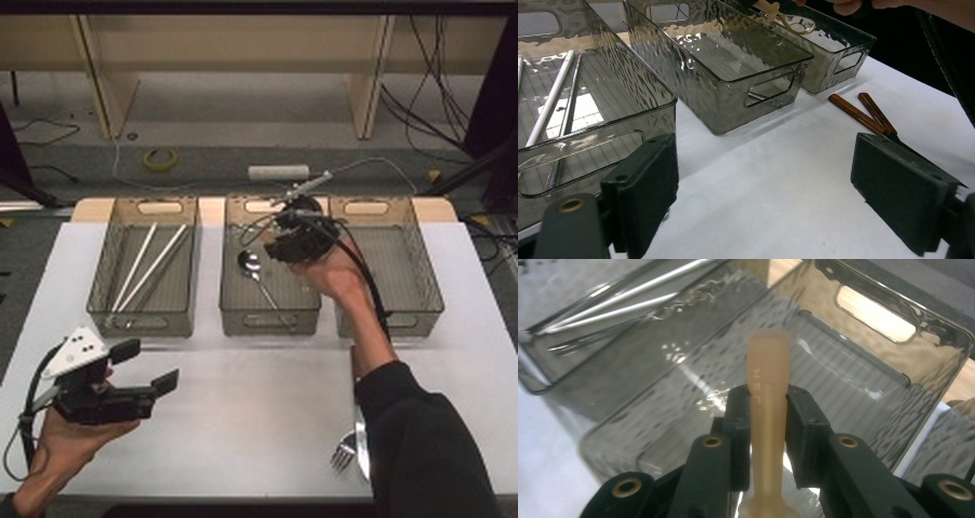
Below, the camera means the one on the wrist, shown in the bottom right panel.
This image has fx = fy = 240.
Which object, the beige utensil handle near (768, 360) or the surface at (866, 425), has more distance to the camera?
The surface at (866, 425).
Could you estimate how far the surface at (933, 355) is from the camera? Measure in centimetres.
21.1 centimetres.
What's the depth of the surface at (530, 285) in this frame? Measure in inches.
10.9 inches.
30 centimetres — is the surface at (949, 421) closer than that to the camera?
Yes.
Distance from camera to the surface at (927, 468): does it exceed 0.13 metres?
Yes.
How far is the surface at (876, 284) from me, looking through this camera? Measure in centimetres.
20.7 centimetres.
